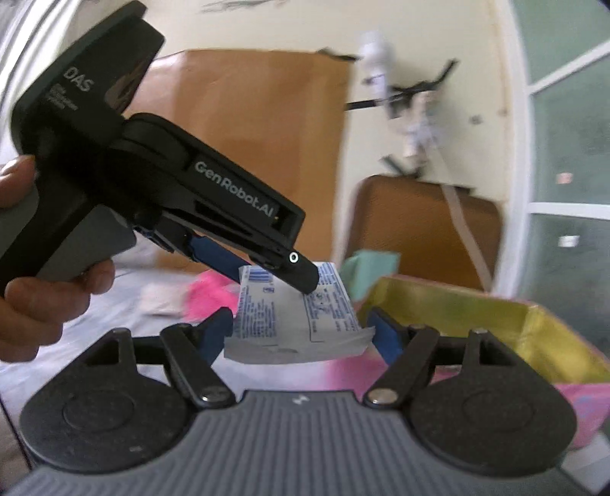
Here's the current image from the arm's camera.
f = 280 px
The distance between the lens and the spot at column 289, row 308 is 14.2 cm.
The range from the camera to the spot at column 379, row 256 is 53.0 cm.
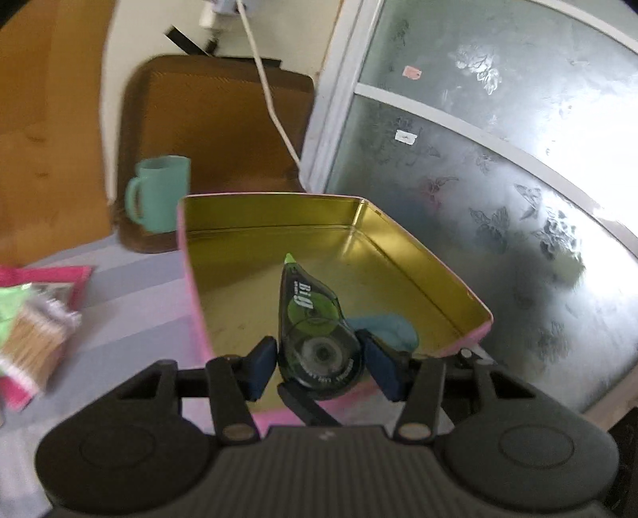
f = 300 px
The distance between the lens and the spot at column 174, row 236 is 39.4 cm.
The range from the camera to the spot at column 502, row 129 is 34.0 cm.
